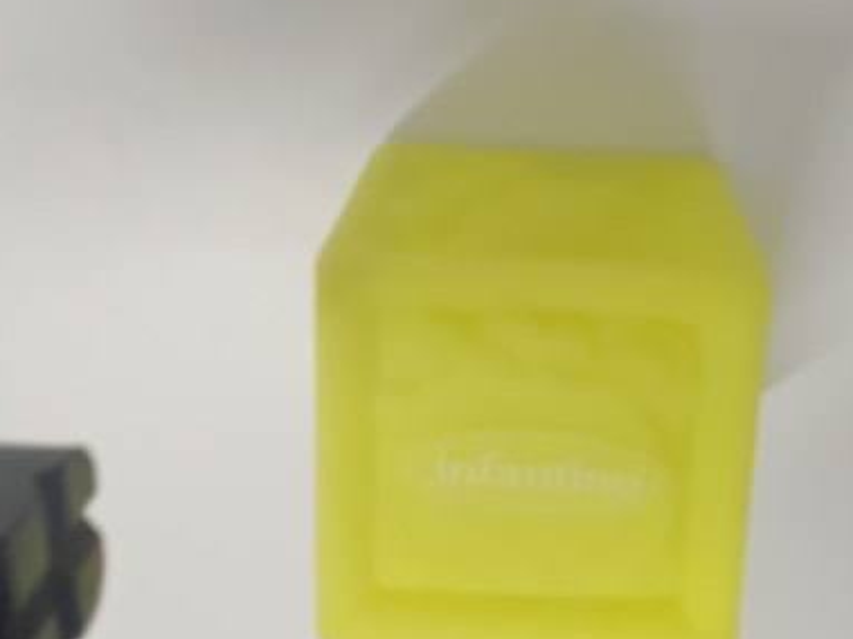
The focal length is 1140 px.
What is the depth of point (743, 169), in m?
0.185
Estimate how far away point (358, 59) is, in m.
0.181
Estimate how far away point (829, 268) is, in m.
0.190
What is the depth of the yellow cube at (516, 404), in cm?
13.9
